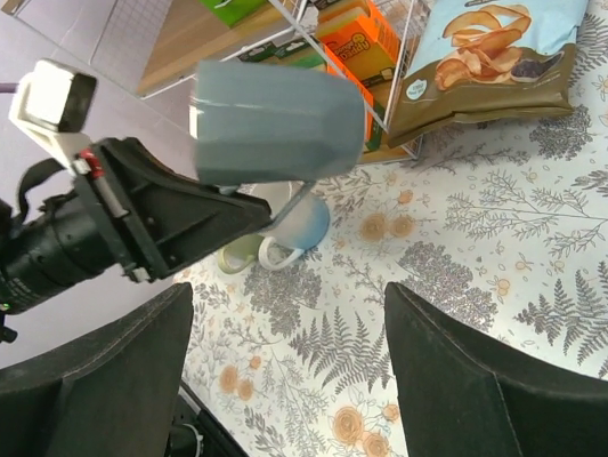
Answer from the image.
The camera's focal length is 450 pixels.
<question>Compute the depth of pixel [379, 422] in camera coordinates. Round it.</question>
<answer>48 centimeters</answer>
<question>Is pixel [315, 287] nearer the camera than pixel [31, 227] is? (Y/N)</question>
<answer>N</answer>
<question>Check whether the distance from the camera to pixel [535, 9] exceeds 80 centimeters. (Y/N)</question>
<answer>N</answer>
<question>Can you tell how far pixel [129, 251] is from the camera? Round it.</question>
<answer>29 centimeters</answer>
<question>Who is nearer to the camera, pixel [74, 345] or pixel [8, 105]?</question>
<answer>Pixel [74, 345]</answer>
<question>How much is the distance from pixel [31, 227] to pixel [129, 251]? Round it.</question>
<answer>8 centimeters</answer>
